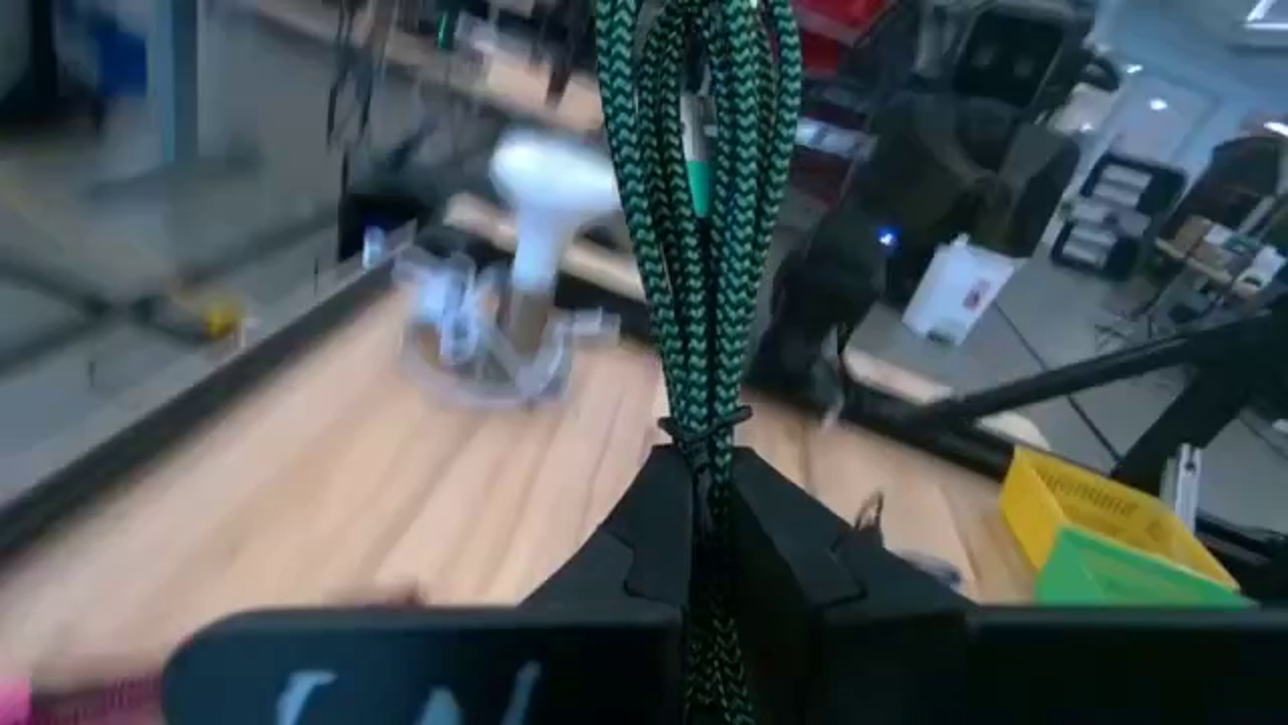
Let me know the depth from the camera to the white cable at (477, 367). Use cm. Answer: Approx. 48.7 centimeters.
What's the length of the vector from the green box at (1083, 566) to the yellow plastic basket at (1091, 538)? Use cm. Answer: Approx. 5.3 centimeters.
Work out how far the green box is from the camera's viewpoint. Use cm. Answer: Approx. 45.7 centimeters.
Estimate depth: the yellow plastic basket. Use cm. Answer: Approx. 49.7 centimeters.
